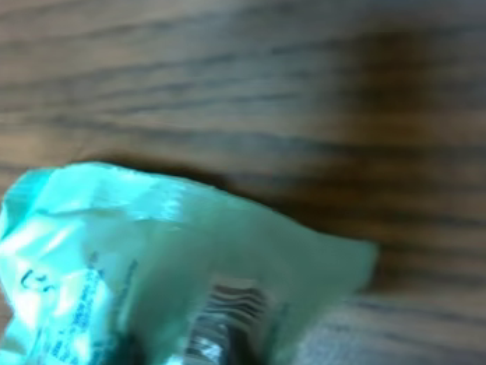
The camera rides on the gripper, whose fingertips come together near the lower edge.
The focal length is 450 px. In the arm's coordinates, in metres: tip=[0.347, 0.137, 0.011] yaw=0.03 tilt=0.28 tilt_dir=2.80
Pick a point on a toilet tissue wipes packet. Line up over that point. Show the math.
Toilet tissue wipes packet: at (134, 252)
Spot straight below the gripper: (177, 358)
Offset right in the picture ≈ -0.010 m
Offset up in the picture ≈ 0.022 m
Picture right, in the arm's axes = (cos(yaw), sin(yaw)) = (cos(0.03), sin(0.03)) = (1.000, 0.030)
Picture up, in the arm's axes = (-sin(yaw), cos(yaw)) = (-0.030, 1.000)
Move = offset right × picture right + offset up × picture up = -0.010 × (1.000, 0.030) + 0.022 × (-0.030, 1.000) = (-0.011, 0.022) m
Target = tip + move = (0.347, 0.137) + (-0.011, 0.022) = (0.336, 0.159) m
Length of the move = √((-0.011)² + 0.022²) = 0.025 m
Already lined up (within 0.02 m)? 0.025 ≥ 0.02, so no
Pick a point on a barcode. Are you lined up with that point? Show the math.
Barcode: at (233, 311)
Spot straight below the gripper: (177, 358)
Offset right in the picture ≈ 0.010 m
Offset up in the picture ≈ 0.012 m
Picture right, in the arm's axes = (cos(yaw), sin(yaw)) = (cos(0.03), sin(0.03)) = (1.000, 0.030)
Picture up, in the arm's axes = (-sin(yaw), cos(yaw)) = (-0.030, 1.000)
Move = offset right × picture right + offset up × picture up = 0.010 × (1.000, 0.030) + 0.012 × (-0.030, 1.000) = (0.010, 0.012) m
Target = tip + move = (0.347, 0.137) + (0.010, 0.012) = (0.357, 0.149) m
Length of the move = √(0.010² + 0.012²) = 0.016 m
Lined up (within 0.02 m)? 0.016 < 0.02, so yes
